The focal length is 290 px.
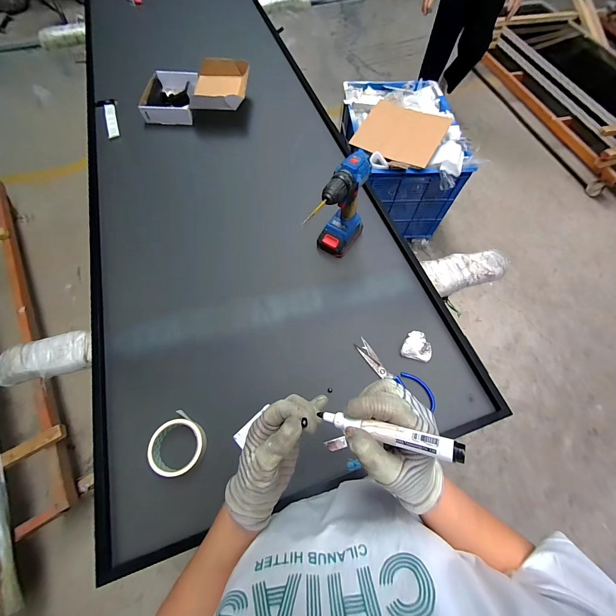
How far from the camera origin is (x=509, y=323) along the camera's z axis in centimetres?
166.2

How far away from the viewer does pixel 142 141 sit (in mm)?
993

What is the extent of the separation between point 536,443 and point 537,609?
5.217 ft

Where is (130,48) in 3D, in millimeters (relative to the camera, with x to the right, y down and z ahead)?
(-752, -1097, 1218)

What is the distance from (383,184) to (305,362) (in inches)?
46.41

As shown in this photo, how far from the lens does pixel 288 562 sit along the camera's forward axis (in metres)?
0.275

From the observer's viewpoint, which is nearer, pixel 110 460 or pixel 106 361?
pixel 110 460

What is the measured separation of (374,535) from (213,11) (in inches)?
81.42

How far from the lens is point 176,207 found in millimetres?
998

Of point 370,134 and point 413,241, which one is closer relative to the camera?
point 370,134

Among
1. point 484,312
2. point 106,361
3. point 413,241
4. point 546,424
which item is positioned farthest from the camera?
point 413,241

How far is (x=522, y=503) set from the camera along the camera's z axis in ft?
4.282

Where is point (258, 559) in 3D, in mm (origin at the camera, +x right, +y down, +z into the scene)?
(-48, 247, 283)

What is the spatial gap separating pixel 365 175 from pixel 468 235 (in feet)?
5.744

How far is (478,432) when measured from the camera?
1419mm

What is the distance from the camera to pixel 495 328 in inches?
65.51

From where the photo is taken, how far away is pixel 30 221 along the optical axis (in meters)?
2.024

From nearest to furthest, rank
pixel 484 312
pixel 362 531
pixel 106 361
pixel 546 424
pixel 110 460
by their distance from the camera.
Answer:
pixel 362 531 < pixel 110 460 < pixel 106 361 < pixel 546 424 < pixel 484 312

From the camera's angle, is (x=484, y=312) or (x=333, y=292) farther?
(x=484, y=312)

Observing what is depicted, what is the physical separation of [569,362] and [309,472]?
1.696 metres

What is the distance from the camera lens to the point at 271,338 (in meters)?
0.693

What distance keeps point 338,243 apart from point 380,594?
0.624 metres

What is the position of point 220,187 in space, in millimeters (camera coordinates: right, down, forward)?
(-325, -448, 1068)
